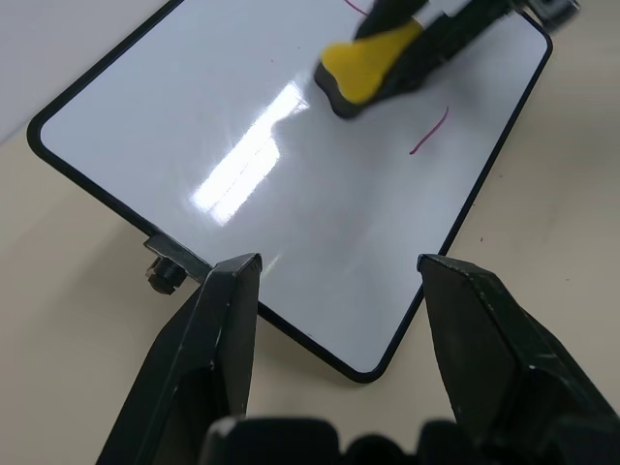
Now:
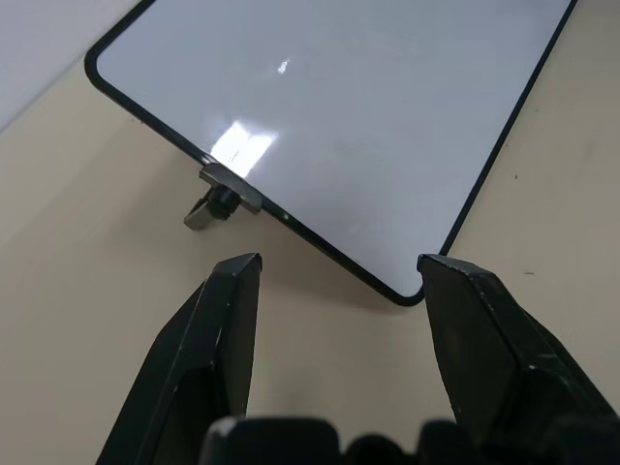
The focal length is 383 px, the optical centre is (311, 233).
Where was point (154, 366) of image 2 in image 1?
on the gripper
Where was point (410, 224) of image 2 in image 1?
[372, 294]
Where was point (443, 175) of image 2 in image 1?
[408, 241]
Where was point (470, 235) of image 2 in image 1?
hidden
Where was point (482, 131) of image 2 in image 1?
[451, 193]
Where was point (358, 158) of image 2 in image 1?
[318, 225]
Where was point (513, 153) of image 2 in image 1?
[484, 216]
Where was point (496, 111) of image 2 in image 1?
[466, 173]
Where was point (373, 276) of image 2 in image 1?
[330, 352]
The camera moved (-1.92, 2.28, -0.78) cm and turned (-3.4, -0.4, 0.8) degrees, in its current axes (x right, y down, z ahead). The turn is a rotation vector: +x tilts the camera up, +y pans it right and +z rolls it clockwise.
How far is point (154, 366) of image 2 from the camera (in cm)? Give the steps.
Same point in image 1: it moves with the camera, so can't triangulate
Depth ≈ 6.2 cm
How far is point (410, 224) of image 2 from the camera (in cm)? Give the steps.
Same point in image 1: (372, 294)
Lens distortion: small
Without the rotation = (372, 294) rotated by (3.4, 0.4, -0.8) degrees = (375, 270)
Parallax in y = 270 − 224 = 46 px
Pixels from centre = 270 − 233 = 37 px
Depth = (focal length × move down − pixels from centre × move ahead) ÷ parallax = (383 × 2.28 − 37 × (-0.78)) ÷ 46 = (873.24 − (-28.86)) ÷ 46 = 902.1 ÷ 46 = 19.6 cm
